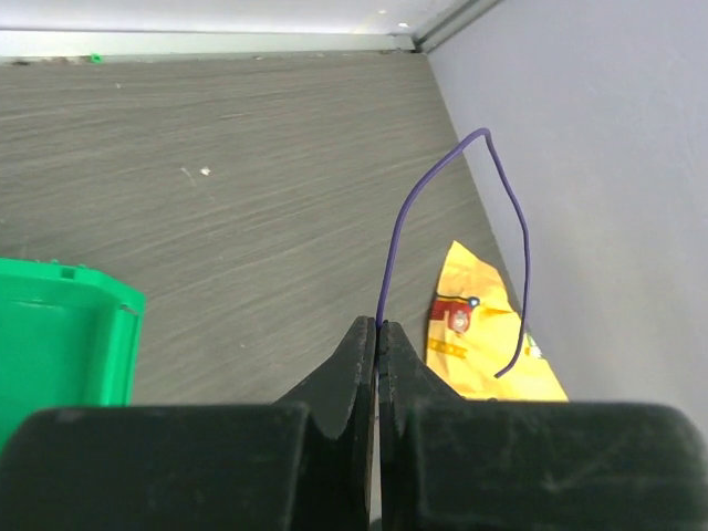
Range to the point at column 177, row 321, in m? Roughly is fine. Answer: 0.41 meters
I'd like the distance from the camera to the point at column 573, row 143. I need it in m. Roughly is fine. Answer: 0.61 meters
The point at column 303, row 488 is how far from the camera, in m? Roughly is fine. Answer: 0.04 meters
